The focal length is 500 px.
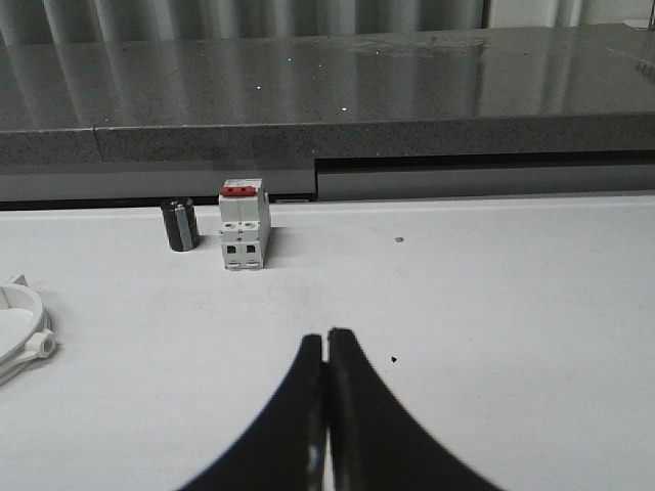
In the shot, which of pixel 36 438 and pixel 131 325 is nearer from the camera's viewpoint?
pixel 36 438

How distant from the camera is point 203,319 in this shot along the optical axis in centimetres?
40.5

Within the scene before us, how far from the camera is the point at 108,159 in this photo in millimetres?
543

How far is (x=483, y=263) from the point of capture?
45.9 cm

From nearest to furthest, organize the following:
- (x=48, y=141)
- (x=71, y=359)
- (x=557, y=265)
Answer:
(x=71, y=359), (x=557, y=265), (x=48, y=141)

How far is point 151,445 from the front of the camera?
0.303 metres

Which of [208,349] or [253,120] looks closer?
[208,349]

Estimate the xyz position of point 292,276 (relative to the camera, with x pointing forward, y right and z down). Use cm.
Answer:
(45.3, -2.9, 3.9)

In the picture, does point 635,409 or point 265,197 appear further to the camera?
point 265,197

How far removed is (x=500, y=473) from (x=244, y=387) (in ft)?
0.542

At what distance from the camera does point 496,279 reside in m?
0.436

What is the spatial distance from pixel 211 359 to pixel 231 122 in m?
0.270

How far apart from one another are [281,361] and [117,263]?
218 millimetres

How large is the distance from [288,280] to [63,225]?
27.8 centimetres

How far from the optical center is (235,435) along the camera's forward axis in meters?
0.306

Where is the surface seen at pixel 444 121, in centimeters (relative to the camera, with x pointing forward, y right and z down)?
(51.5, 12.3, -11.5)

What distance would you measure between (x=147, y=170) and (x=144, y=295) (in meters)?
0.182

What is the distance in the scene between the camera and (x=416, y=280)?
43.9cm

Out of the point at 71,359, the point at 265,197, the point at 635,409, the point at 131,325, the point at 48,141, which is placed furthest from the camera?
the point at 48,141

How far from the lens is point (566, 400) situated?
1.045 ft

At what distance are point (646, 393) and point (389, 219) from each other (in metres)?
0.282

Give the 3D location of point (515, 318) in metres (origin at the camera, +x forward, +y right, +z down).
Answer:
(0.390, 0.147, 0.065)

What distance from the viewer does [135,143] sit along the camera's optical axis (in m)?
0.534
